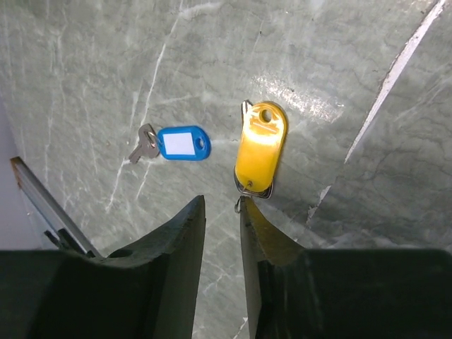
Query: To separate the yellow tag at (264, 130) from the silver key at (146, 148) by inserting the gripper between them, on which side of the silver key at (146, 148) does it enter in the image, right or left?
(A) left
(B) right
Result: (B) right
Query: A shout from the camera bounces off each object. Which of the silver key at (146, 148) or the yellow tag at (264, 130) sends its echo back slower?
(A) the yellow tag
(B) the silver key
Result: (B) the silver key
Query: Would at least one of these be false in the camera view: 'the silver key at (146, 148) is left of the gripper', 'the gripper is right of the silver key at (146, 148)'?
(A) no
(B) yes
Result: (A) no
Query: Which would survive longer if the image were gradually cropped from the right: the blue tag at (187, 143) or the yellow tag at (264, 130)?
(A) the yellow tag
(B) the blue tag
Result: (B) the blue tag
Query: To stretch a string straight from the camera to one object, which needs the longer string, the silver key at (146, 148) or the yellow tag at (264, 130)?
(A) the silver key
(B) the yellow tag
Result: (A) the silver key
